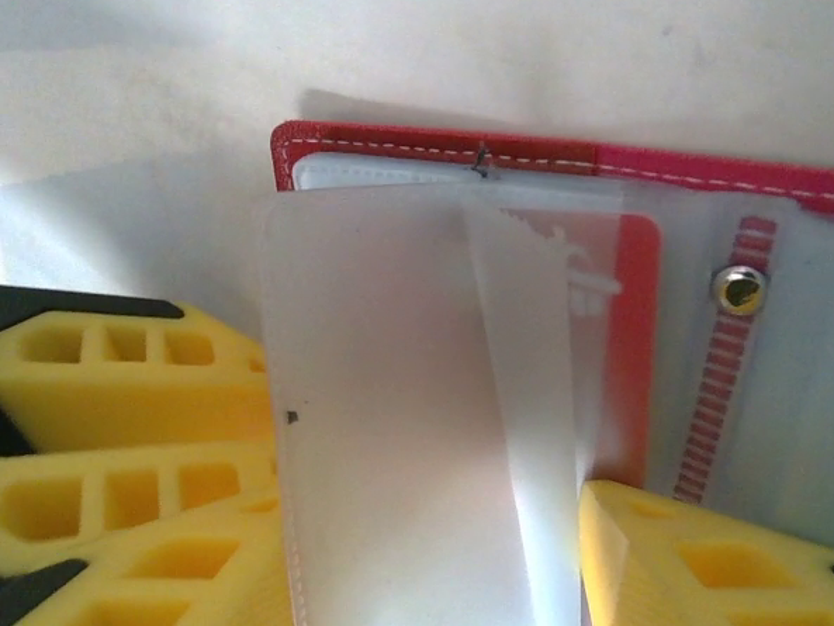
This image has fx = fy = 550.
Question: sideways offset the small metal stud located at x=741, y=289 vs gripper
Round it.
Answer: 3 cm to the right

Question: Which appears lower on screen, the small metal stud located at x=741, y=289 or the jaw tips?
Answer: the jaw tips

